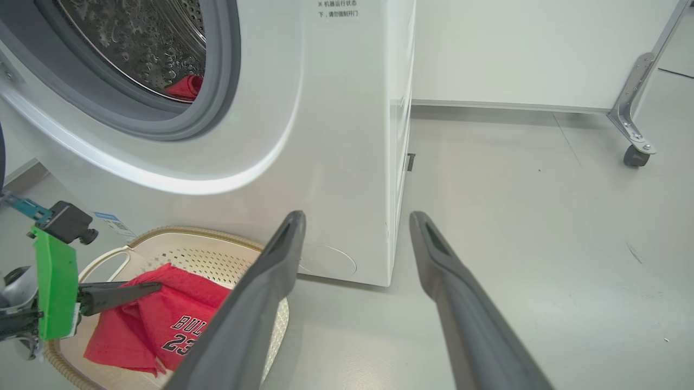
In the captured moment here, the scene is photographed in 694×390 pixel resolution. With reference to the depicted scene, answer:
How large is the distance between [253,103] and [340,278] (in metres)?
0.30

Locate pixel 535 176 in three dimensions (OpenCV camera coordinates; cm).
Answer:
(45.0, -4.0, 62.4)

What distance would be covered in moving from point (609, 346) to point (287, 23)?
57.3 cm

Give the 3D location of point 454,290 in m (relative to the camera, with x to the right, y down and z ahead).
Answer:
(0.029, 0.026, 0.070)

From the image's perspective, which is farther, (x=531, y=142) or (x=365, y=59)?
(x=531, y=142)

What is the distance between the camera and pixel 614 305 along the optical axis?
401 millimetres

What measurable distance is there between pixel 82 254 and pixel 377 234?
0.69 meters

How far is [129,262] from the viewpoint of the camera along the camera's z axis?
0.40 meters

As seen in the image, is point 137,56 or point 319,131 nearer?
point 319,131

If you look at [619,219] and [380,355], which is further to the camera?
[619,219]

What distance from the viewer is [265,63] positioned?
8.89 inches

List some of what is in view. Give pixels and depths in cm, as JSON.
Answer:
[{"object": "steel drum", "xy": [146, 43], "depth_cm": 46.0}, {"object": "washing machine", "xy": [336, 135], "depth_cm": 24.2}, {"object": "grey gasket", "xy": [216, 98], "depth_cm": 25.9}]

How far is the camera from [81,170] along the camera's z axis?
379 mm

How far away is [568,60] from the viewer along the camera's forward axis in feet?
2.04

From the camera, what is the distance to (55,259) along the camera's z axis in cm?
19.2

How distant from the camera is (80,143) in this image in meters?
0.35

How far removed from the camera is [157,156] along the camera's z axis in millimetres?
347

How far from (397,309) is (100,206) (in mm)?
530
